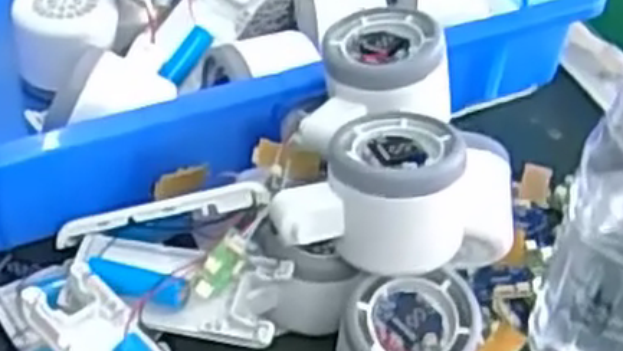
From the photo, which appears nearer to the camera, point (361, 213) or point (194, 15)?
point (361, 213)

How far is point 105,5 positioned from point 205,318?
0.210 metres

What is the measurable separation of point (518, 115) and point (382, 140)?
0.205 meters

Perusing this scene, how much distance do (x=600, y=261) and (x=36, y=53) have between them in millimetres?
328

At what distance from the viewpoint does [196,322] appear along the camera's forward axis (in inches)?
18.46

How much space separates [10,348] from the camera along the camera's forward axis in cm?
48.0

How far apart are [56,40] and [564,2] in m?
0.285

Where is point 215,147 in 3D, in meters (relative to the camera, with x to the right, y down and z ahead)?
(-0.048, -0.014, 0.526)

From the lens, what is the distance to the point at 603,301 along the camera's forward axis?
0.437 metres

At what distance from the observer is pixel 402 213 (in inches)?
16.73

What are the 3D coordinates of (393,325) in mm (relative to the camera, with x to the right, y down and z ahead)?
(35, 64, 447)

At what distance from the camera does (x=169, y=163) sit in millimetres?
520

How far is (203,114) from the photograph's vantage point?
0.505 metres

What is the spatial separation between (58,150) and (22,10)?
0.130 metres

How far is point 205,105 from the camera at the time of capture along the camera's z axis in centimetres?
50.4

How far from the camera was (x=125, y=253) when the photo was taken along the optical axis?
49.2cm

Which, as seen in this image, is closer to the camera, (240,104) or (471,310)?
(471,310)

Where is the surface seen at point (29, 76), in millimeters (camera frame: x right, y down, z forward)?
(-159, -56, 591)

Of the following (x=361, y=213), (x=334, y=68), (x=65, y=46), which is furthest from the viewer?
(x=65, y=46)

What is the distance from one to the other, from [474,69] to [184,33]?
0.165 m

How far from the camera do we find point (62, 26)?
0.571 metres

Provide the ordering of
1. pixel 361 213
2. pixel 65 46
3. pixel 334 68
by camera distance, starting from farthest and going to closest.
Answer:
pixel 65 46 → pixel 334 68 → pixel 361 213

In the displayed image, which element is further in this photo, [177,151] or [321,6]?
[321,6]
